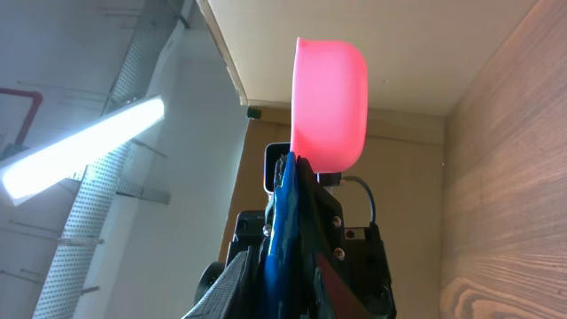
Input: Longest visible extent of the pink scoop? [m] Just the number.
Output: 0.068
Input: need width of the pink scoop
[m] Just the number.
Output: 0.038
